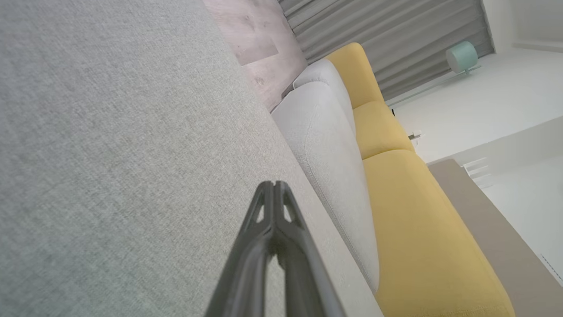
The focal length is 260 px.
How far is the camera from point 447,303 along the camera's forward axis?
2.340 feet

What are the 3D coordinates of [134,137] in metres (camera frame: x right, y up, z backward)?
(-0.087, 0.012, -0.148)

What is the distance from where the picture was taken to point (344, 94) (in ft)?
7.09

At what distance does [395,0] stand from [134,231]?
3742 millimetres

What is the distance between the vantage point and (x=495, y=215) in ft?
4.09

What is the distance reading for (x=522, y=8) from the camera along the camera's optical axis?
2.71m

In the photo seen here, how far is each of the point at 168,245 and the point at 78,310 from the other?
0.166 feet

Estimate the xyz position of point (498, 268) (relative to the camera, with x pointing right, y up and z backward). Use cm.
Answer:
(88.2, -44.7, -102.1)

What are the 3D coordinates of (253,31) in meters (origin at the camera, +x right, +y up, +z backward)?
(-0.196, 0.897, -1.824)

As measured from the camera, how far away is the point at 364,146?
1.82 meters

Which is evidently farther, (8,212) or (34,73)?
(34,73)

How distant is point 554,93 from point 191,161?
2649 millimetres

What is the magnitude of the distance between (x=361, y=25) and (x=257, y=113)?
11.228ft

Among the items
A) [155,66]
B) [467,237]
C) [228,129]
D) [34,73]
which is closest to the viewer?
[34,73]

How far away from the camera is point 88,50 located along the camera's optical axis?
144mm

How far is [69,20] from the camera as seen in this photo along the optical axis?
140 mm

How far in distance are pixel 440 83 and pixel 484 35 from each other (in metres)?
0.76

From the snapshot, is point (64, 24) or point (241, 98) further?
point (241, 98)

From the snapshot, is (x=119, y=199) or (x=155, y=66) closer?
(x=119, y=199)

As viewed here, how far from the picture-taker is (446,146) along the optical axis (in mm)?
1920

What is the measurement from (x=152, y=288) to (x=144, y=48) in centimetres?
16.6

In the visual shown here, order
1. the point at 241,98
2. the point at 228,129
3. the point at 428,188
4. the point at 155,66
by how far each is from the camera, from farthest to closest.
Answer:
the point at 428,188 > the point at 241,98 > the point at 228,129 > the point at 155,66

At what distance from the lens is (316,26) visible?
10.796 feet
